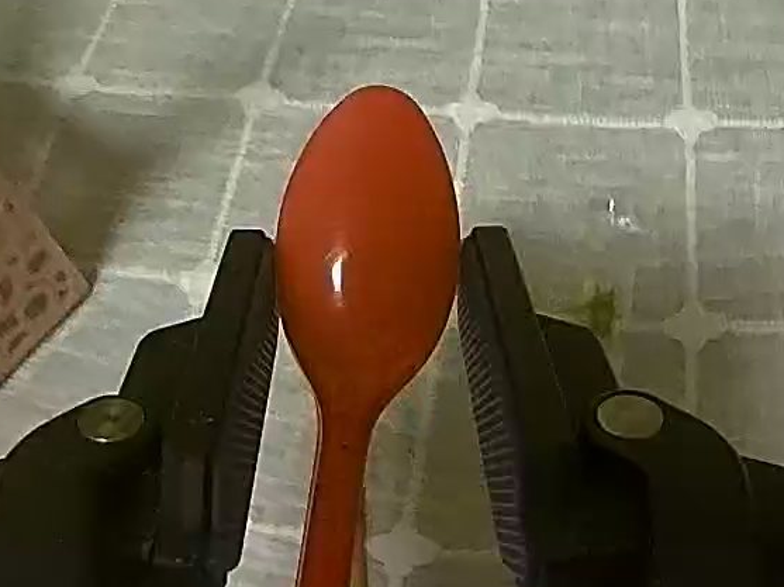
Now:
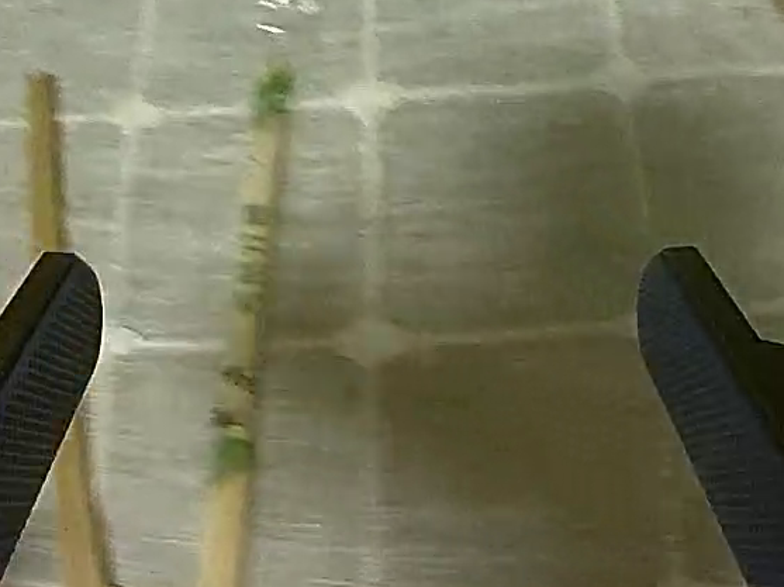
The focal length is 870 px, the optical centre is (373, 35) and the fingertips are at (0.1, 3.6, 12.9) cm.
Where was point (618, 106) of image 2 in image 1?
out of view
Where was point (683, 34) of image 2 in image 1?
out of view
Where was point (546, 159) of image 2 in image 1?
out of view
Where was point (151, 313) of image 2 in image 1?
[452, 522]
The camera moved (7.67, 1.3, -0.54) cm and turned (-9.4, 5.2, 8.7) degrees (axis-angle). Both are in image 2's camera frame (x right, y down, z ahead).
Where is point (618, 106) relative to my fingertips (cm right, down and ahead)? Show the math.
Same point in image 1: out of view, so can't triangulate
Depth ≈ 22.8 cm
Right of the camera ≈ 6.6 cm
Down from the camera ≈ 1.9 cm
From the fingertips = (right, down, depth) - fingertips = (6.6, 1.9, 22.8) - (0.1, 3.6, 12.9) = (6.5, -1.7, 9.9) cm
Between the fingers? no
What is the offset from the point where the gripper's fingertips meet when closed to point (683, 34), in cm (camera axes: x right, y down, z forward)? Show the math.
Same point in image 1: out of view, so can't triangulate
Depth ≈ 23.5 cm
Right of the camera ≈ 8.8 cm
Down from the camera ≈ 0.0 cm
From the fingertips = (right, down, depth) - fingertips = (8.8, 0.0, 23.5) - (0.1, 3.6, 12.9) = (8.7, -3.6, 10.6) cm
Between the fingers? no
